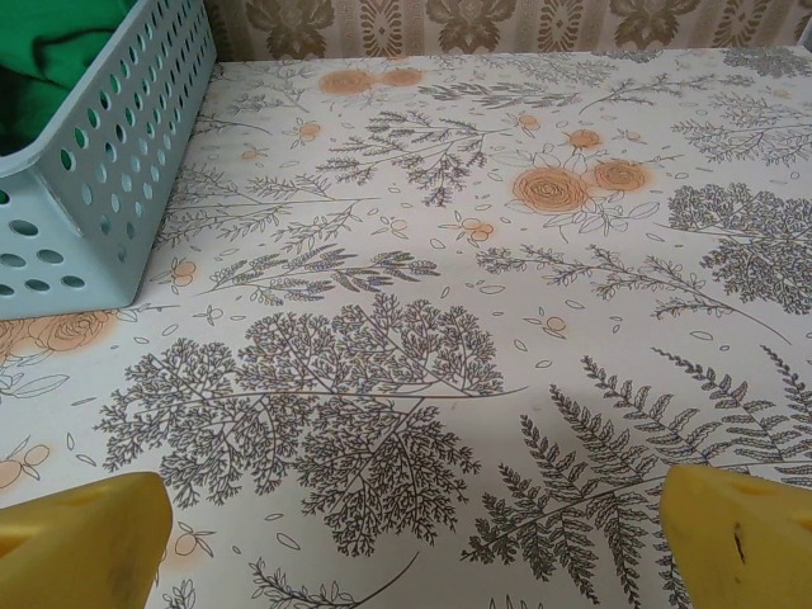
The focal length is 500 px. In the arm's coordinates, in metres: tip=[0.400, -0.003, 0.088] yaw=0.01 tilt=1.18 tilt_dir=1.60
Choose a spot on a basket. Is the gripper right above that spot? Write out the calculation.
Basket: at (83, 190)
Spot straight below the gripper: (425, 588)
Gap right in the image ≈ -0.125 m
Gap up in the image ≈ 0.123 m
Image right, in the arm's axes = (cos(yaw), sin(yaw)) = (cos(0.01), sin(0.01)) = (1.000, 0.010)
Image up, in the arm's axes = (-sin(yaw), cos(yaw)) = (-0.010, 1.000)
Move = gap right × image right + gap up × image up = -0.125 × (1.000, 0.010) + 0.123 × (-0.010, 1.000) = (-0.126, 0.122) m
New position = tip + move = (0.400, -0.003) + (-0.126, 0.122) = (0.274, 0.119) m
Distance to move = √((-0.126)² + 0.122²) = 0.175 m
Lined up (within 0.02 m)? 0.175 ≥ 0.02, so no
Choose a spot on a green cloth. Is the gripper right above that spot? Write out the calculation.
Green cloth: at (52, 38)
Spot straight below the gripper: (425, 588)
Gap right in the image ≈ -0.182 m
Gap up in the image ≈ 0.238 m
Image right, in the arm's axes = (cos(yaw), sin(yaw)) = (cos(0.01), sin(0.01)) = (1.000, 0.010)
Image up, in the arm's axes = (-sin(yaw), cos(yaw)) = (-0.010, 1.000)
Move = gap right × image right + gap up × image up = -0.182 × (1.000, 0.010) + 0.238 × (-0.010, 1.000) = (-0.184, 0.236) m
New position = tip + move = (0.400, -0.003) + (-0.184, 0.236) = (0.216, 0.233) m
Distance to move = √((-0.184)² + 0.236²) = 0.299 m
Lined up (within 0.02 m)? 0.299 ≥ 0.02, so no
